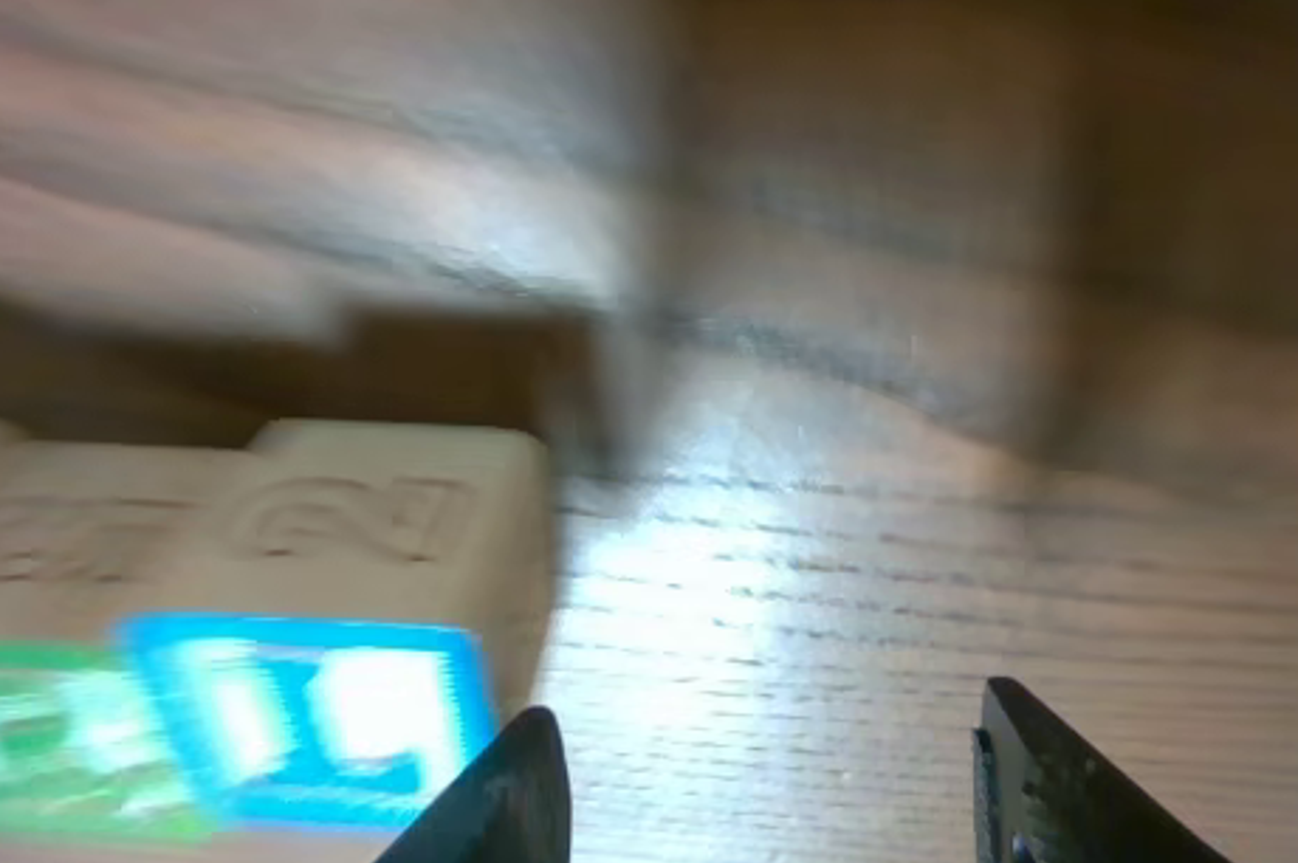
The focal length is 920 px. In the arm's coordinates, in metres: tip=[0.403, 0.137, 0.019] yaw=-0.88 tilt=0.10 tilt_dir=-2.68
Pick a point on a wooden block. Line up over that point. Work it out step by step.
Wooden block: pixel (23, 562)
Spot straight below the gripper: (749, 596)
Gap right in the picture ~ -0.071 m
Gap up in the picture ~ 0.021 m
Picture right, in the arm's axes = (cos(yaw), sin(yaw)) = (cos(-0.88), sin(-0.88)) = (0.637, -0.771)
Picture up, in the arm's axes = (-sin(yaw), cos(yaw)) = (0.771, 0.637)
Move = gap right * picture right + gap up * picture up = -0.071 * (0.637, -0.771) + 0.021 * (0.771, 0.637) = (-0.029, 0.068) m
Goal = tip + move = (0.403, 0.137) + (-0.029, 0.068) = (0.374, 0.205) m
Distance to move = sqrt((-0.029)**2 + 0.068**2) = 0.074 m
Lined up to begin with (within 0.02 m)? 0.074 >= 0.02, so no
